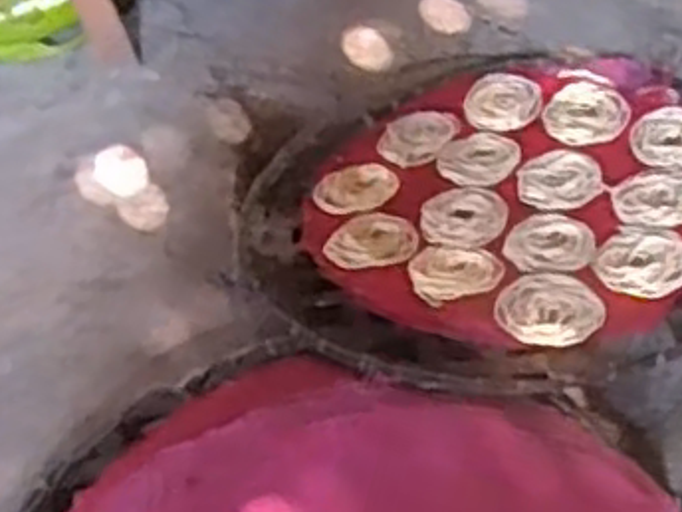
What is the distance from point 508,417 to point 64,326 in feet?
1.292

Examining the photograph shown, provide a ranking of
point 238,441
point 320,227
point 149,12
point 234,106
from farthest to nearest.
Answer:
point 149,12 → point 234,106 → point 320,227 → point 238,441

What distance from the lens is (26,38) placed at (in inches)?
47.81

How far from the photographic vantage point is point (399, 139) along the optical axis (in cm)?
103.6

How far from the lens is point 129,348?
37.15 inches

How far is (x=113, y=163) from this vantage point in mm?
1131

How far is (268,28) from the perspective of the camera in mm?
1243

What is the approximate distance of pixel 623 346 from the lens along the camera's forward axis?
79.1 cm

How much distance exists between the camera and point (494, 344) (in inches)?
31.67

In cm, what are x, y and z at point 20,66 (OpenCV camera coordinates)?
(-31.6, -19.0, 125.5)

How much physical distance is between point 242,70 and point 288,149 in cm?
15.1

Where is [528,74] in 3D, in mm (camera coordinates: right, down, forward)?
(167, -162, 1062)

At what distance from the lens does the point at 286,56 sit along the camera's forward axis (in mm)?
1213

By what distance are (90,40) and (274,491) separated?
2.038ft

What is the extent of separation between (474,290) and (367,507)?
7.83 inches

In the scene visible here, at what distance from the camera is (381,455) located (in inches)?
29.38

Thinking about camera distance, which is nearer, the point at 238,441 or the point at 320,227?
the point at 238,441

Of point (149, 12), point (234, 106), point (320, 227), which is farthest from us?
point (149, 12)

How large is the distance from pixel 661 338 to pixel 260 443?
272mm

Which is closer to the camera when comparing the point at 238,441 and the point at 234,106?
the point at 238,441

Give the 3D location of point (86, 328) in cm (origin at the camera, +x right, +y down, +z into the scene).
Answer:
(-19.4, 5.5, 97.2)

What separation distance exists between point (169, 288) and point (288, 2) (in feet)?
1.344

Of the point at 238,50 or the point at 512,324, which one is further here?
the point at 238,50
